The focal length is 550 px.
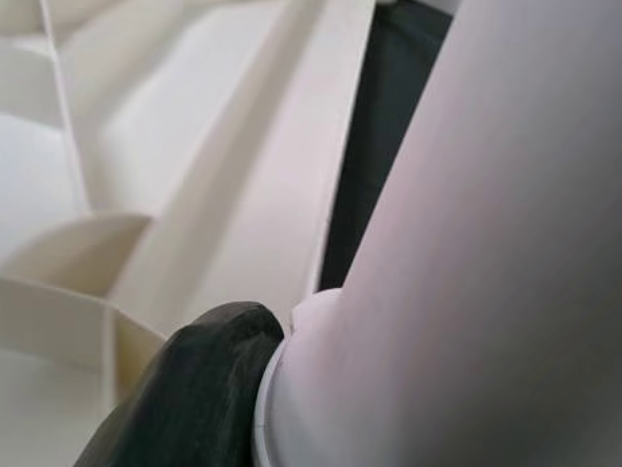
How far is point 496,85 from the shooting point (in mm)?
51

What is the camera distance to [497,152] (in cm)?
5.1

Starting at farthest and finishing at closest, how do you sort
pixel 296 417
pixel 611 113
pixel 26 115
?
1. pixel 26 115
2. pixel 296 417
3. pixel 611 113

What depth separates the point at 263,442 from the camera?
66 mm

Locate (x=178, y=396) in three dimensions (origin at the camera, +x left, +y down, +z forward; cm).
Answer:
(1.5, 1.8, 6.1)

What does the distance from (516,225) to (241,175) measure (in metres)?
0.20

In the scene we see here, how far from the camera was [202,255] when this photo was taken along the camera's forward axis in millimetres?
189

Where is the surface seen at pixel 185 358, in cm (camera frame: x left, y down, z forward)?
(1.5, 1.5, 6.5)

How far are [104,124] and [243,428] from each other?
21.1 centimetres

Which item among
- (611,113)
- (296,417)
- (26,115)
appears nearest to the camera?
(611,113)

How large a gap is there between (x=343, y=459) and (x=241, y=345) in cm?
2.0

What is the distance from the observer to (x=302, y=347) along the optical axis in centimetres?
6.8

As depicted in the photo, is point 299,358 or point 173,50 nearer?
point 299,358

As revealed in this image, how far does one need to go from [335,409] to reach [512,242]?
27 mm

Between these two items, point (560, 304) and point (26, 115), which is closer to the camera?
point (560, 304)

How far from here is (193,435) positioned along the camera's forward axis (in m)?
0.06

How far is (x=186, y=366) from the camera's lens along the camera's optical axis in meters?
0.06

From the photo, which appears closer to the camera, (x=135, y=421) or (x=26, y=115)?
(x=135, y=421)

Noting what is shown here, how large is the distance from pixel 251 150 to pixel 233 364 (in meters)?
0.20

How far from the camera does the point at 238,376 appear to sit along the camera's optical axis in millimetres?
67

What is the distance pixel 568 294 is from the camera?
5.0cm

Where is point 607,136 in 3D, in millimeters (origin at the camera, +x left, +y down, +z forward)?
(-24, -8, 43)
